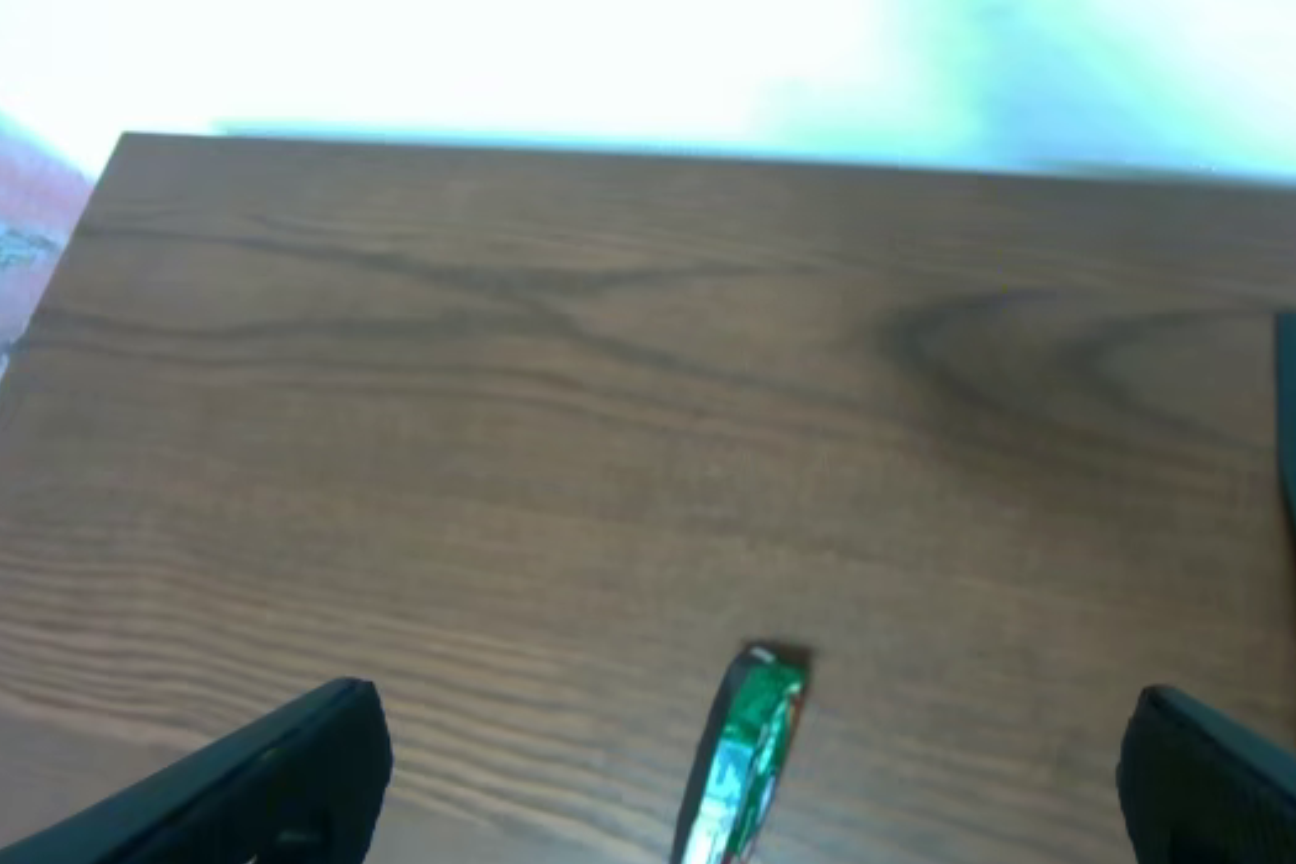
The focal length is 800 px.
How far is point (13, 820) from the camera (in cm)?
38.5
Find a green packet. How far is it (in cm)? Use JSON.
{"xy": [744, 749], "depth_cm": 31.8}
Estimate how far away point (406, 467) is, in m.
0.414
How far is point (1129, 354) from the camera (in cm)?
37.5
